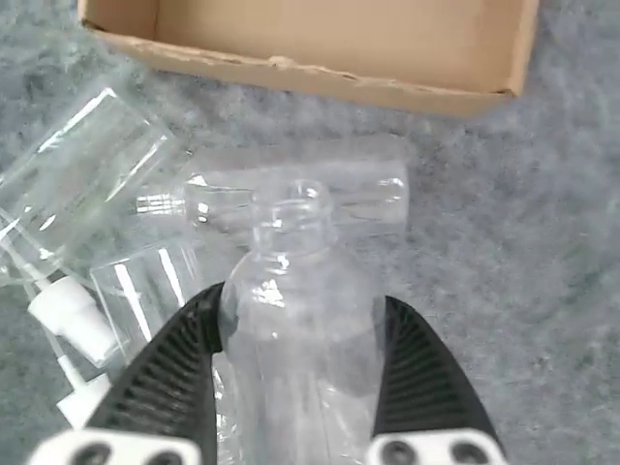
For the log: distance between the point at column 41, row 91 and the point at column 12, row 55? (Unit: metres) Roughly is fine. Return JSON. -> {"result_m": 0.02}
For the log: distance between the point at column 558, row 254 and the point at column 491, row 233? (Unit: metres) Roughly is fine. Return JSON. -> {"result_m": 0.03}
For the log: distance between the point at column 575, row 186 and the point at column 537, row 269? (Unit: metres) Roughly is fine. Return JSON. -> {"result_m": 0.04}
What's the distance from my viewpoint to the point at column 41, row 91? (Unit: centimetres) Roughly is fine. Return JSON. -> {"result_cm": 21}
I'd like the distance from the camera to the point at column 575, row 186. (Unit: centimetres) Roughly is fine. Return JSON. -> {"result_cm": 21}
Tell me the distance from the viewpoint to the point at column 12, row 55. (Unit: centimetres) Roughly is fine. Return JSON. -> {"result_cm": 21}
